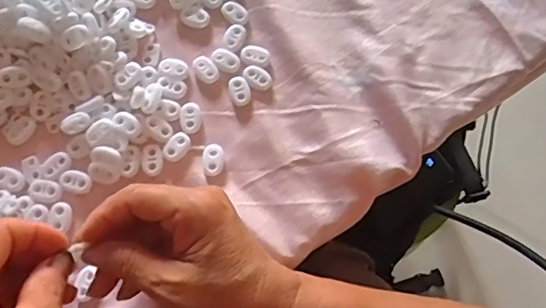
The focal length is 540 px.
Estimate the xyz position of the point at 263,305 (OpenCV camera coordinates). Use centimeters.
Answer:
(-0.5, 8.5, 30.8)

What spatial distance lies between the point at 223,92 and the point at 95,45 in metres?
0.10

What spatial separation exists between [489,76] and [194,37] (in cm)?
22.6

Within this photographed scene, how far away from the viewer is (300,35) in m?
0.41

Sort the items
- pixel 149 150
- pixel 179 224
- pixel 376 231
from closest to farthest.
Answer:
pixel 179 224 < pixel 149 150 < pixel 376 231

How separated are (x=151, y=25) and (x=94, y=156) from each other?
0.11 metres

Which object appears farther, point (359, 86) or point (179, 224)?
point (359, 86)

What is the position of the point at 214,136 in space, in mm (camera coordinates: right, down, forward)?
(-42, -13, 391)

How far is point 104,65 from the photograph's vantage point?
0.39 metres

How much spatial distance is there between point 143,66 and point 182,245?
0.505 ft

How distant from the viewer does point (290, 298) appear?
316mm

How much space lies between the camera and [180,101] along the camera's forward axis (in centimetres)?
39.4

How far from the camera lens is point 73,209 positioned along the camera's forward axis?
37.4 centimetres

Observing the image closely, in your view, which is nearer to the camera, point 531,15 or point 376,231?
point 531,15

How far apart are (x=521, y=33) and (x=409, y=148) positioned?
130 mm

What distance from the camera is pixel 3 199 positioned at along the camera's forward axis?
37.0 centimetres

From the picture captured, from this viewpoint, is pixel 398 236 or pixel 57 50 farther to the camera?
pixel 398 236

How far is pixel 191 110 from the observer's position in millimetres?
389

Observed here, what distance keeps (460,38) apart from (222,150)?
7.92 inches

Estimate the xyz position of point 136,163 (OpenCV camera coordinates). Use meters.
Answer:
(-0.096, 0.006, 0.379)

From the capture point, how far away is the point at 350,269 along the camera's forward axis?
0.47 metres

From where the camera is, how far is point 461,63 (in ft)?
1.32

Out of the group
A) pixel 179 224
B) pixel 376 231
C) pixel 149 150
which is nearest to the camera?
pixel 179 224
